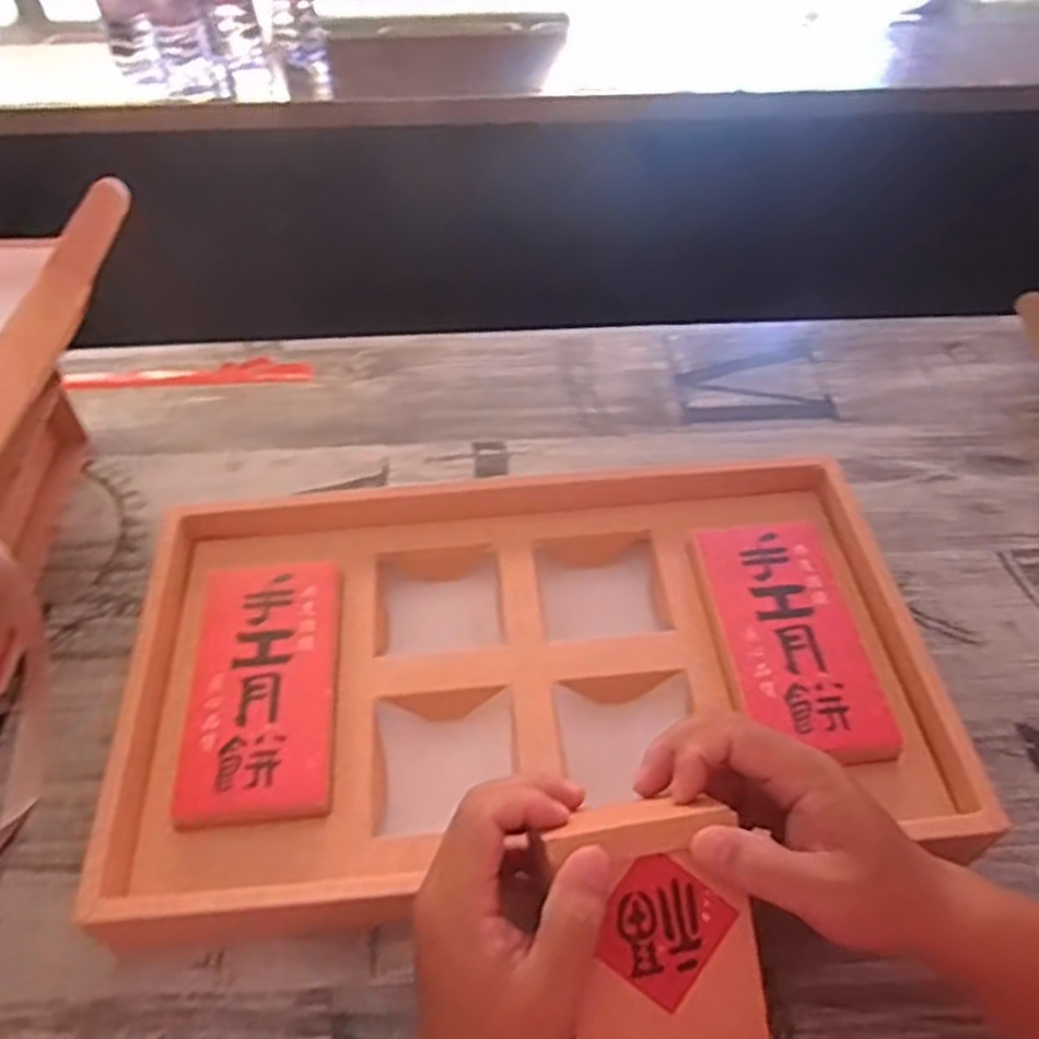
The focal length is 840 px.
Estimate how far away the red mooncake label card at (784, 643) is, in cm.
52.6
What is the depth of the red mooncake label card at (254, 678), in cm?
51.2
